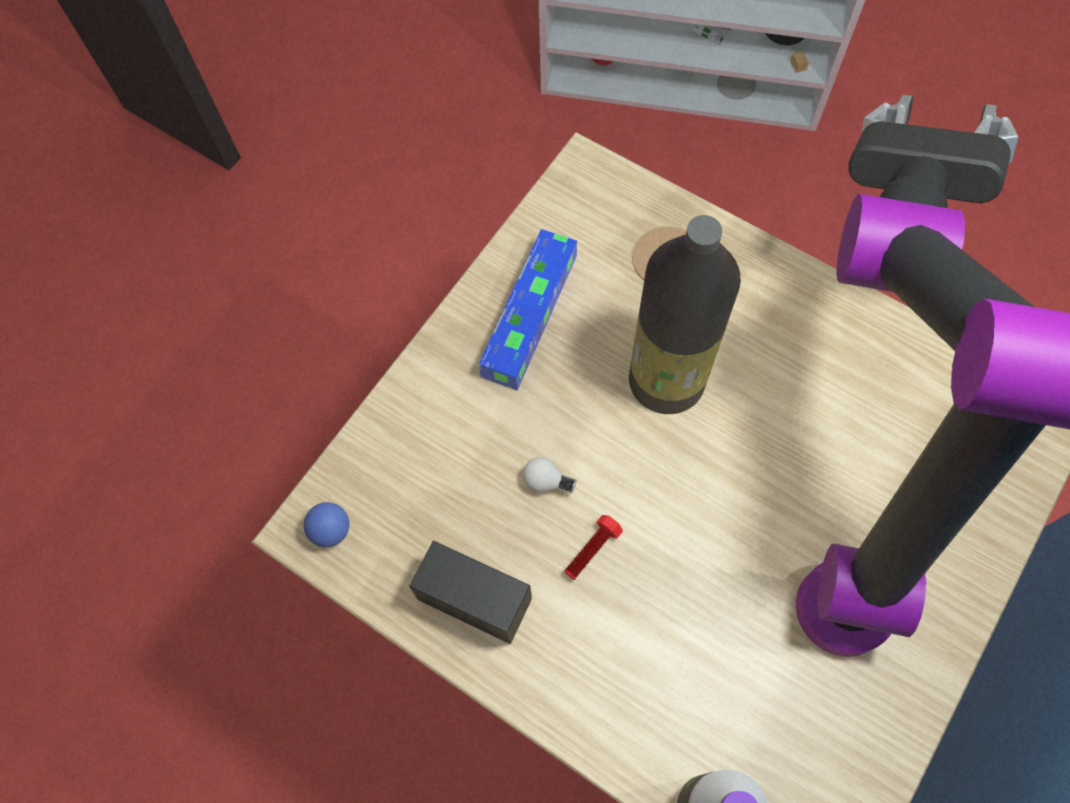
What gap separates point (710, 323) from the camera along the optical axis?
899 mm

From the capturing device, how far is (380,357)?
6.909 ft

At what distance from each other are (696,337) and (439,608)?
38.3 cm

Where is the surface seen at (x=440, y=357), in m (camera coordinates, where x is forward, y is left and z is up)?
(1.133, 0.110, 0.051)

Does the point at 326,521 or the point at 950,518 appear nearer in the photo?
the point at 950,518

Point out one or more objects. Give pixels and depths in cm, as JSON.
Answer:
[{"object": "block", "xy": [472, 591], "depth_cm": 95.6}, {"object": "box", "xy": [528, 310], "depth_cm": 111.1}]

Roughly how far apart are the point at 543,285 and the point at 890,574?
50.0cm

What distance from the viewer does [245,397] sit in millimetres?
2076

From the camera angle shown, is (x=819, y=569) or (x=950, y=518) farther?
(x=819, y=569)

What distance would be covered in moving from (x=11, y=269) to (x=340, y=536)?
1.607 meters

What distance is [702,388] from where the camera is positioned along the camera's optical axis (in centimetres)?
106.8

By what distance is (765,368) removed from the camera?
111.8 centimetres

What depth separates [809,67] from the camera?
2184mm

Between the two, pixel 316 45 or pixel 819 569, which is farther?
pixel 316 45

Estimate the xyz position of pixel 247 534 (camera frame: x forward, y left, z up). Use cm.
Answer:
(196.0, 57.8, -26.8)

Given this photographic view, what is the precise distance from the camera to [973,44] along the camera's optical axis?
2400 mm

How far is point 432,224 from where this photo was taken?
2233 mm

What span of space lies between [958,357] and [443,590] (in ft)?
1.722
